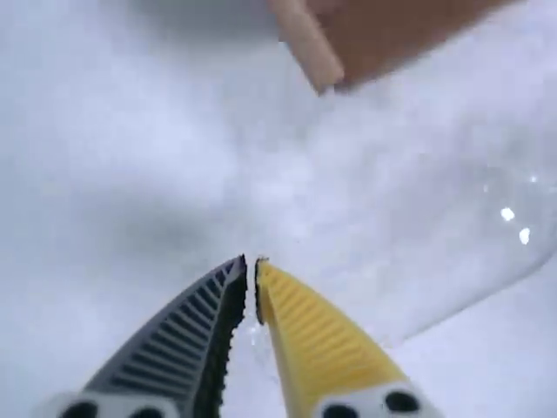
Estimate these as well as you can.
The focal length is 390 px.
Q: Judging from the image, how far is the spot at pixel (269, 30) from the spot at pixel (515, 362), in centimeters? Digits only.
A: 18
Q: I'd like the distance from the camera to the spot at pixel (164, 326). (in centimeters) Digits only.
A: 10
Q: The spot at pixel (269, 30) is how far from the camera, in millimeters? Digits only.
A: 113
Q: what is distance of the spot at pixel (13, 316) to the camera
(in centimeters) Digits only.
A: 16
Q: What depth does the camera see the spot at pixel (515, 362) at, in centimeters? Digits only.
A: 18
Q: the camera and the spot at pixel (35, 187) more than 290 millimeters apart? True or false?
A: false
